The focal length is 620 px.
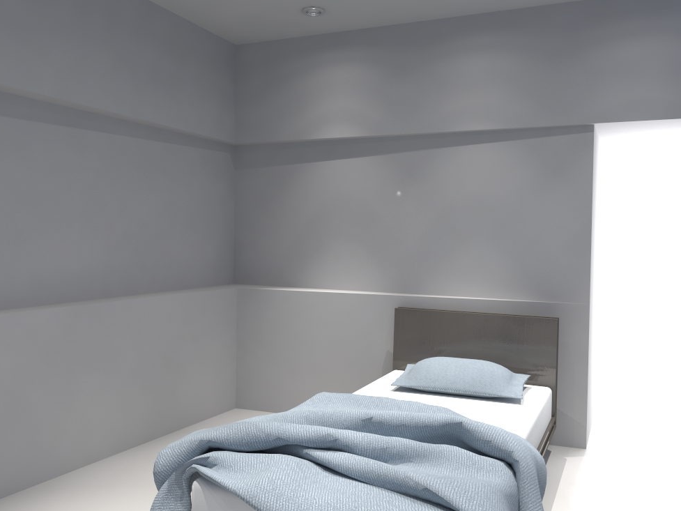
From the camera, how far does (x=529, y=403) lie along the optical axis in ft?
10.8

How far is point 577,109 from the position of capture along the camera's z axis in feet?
12.4

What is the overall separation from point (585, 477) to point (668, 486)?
16.2 inches

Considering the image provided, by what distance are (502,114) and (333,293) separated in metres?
1.64

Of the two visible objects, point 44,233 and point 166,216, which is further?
point 166,216

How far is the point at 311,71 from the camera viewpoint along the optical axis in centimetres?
448

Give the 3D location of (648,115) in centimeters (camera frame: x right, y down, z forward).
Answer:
(181, -82, 362)

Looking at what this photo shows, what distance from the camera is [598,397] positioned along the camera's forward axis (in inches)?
200

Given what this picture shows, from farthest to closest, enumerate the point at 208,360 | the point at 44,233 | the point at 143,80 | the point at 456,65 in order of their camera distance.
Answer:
the point at 208,360 > the point at 456,65 > the point at 143,80 > the point at 44,233

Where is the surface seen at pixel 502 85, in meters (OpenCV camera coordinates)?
(1.03, -1.09, 3.95)

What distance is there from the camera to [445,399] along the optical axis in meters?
3.34

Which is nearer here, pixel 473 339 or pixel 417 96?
pixel 473 339

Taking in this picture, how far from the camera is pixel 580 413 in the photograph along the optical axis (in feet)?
12.6

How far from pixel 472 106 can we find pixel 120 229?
238 centimetres

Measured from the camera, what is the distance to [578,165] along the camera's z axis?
3.81 metres

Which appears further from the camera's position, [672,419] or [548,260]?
[672,419]

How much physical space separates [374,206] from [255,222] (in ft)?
3.32

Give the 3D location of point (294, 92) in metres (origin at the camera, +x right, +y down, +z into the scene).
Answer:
(-0.34, -1.20, 4.55)

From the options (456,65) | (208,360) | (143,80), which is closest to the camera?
(143,80)

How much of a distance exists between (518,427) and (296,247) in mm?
2312

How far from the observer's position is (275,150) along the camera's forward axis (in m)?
4.74

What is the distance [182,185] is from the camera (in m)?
4.34

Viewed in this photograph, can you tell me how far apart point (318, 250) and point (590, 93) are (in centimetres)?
211
